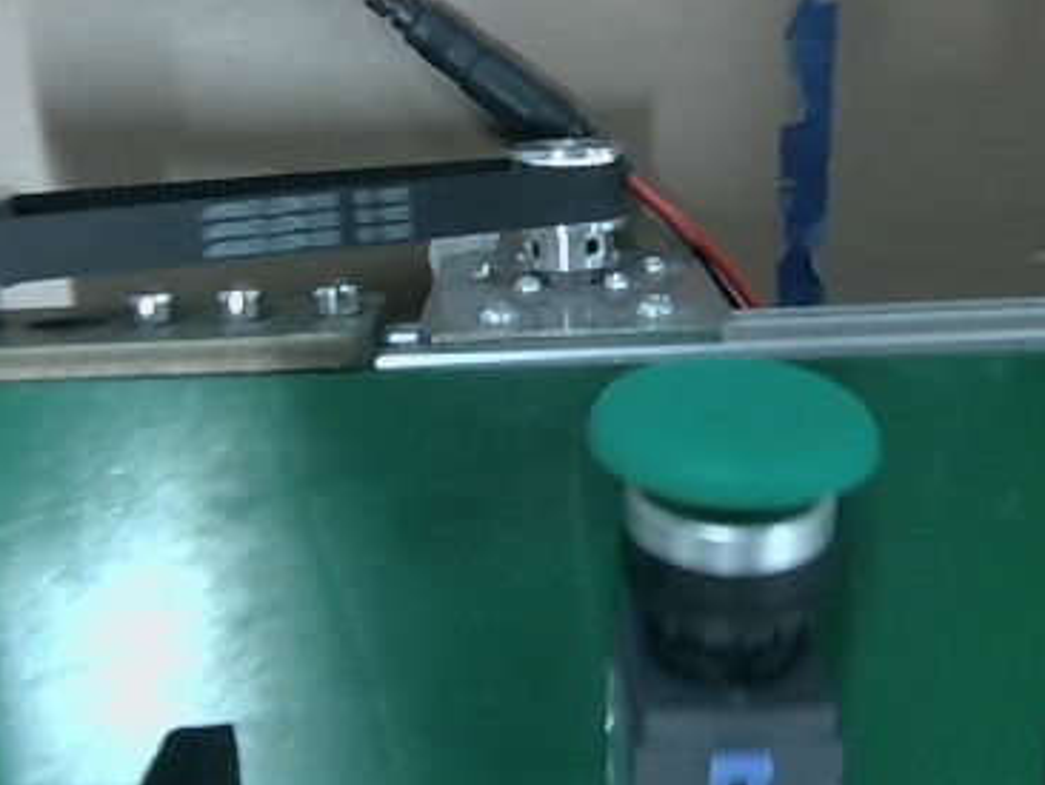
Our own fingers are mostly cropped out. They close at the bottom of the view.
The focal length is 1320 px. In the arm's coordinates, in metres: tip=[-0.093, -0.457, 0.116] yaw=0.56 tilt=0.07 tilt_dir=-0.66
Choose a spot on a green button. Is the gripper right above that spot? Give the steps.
Green button: at (735, 438)
Going straight down, the gripper lands at: (604, 588)
Offset right in the image ≈ 0.018 m
Offset up in the image ≈ 0.027 m
Image right, in the arm's axes = (cos(yaw), sin(yaw)) = (cos(0.56), sin(0.56)) = (0.847, 0.531)
Image up, in the arm's axes = (-sin(yaw), cos(yaw)) = (-0.531, 0.847)
Move = offset right × image right + offset up × image up = 0.018 × (0.847, 0.531) + 0.027 × (-0.531, 0.847) = (0.001, 0.032) m
Goal = tip + move = (-0.093, -0.457) + (0.001, 0.032) = (-0.092, -0.425) m
Length of the move = √(0.001² + 0.032²) = 0.032 m
Lined up (within 0.02 m)? 0.032 ≥ 0.02, so no
